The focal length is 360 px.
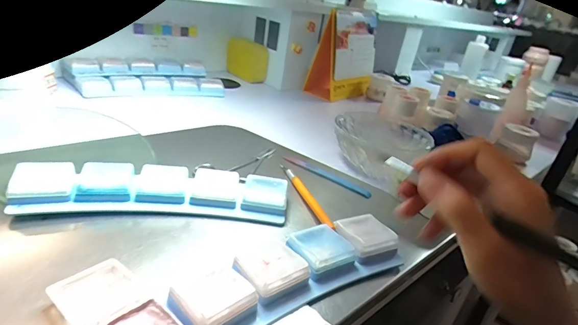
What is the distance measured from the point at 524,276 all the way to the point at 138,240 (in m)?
0.26

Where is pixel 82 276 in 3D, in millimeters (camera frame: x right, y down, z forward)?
(-130, 72, 226)

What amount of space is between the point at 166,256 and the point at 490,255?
0.698 ft

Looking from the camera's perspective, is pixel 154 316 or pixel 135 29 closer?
pixel 154 316

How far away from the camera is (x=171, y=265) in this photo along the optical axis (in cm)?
25.1

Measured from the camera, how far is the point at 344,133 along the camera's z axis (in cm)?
42.3

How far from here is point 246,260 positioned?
24.9cm

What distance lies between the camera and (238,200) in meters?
0.33

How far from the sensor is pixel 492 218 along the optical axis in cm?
20.9

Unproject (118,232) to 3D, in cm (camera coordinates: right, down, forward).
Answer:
(-13.3, 5.4, 27.9)

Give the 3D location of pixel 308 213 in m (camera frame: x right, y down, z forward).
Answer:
(0.019, 0.049, 0.341)

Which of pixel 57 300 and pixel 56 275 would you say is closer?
pixel 57 300

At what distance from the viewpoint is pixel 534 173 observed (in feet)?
1.88

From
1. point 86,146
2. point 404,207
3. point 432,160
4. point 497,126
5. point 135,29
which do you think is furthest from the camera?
point 135,29

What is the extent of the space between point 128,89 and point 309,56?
340mm

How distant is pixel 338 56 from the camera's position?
27.35 inches

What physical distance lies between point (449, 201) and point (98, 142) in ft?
1.20

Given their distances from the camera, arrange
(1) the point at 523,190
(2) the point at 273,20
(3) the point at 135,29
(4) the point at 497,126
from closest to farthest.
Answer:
(1) the point at 523,190 → (4) the point at 497,126 → (3) the point at 135,29 → (2) the point at 273,20

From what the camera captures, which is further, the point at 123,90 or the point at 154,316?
the point at 123,90

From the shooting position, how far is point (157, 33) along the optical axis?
66.5 centimetres

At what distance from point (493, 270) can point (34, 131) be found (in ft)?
1.57

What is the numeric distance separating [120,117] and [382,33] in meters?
0.69

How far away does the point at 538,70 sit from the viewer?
45.16 inches
